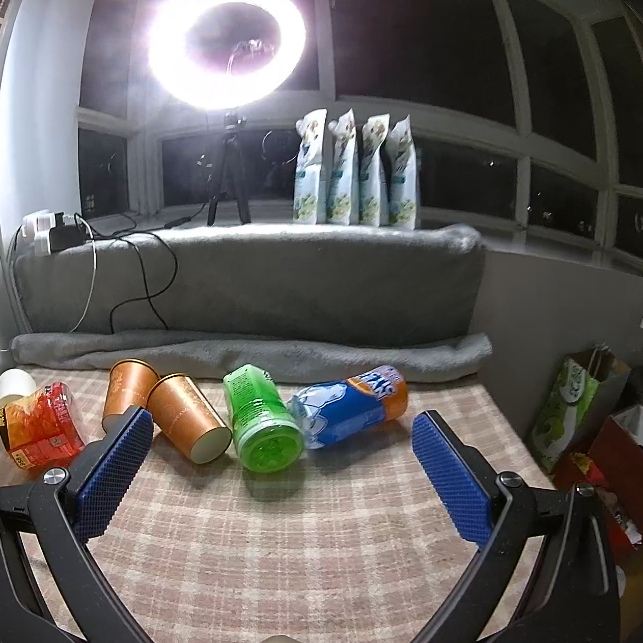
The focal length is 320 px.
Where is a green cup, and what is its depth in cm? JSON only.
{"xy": [263, 425], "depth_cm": 26.1}
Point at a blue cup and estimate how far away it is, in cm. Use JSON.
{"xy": [350, 408], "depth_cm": 29.4}
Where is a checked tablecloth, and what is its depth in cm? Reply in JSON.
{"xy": [278, 550], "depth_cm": 20.1}
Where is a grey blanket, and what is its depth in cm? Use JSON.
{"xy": [248, 352], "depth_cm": 42.4}
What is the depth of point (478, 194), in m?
1.039
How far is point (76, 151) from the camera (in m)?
0.622
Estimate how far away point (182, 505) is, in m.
0.242
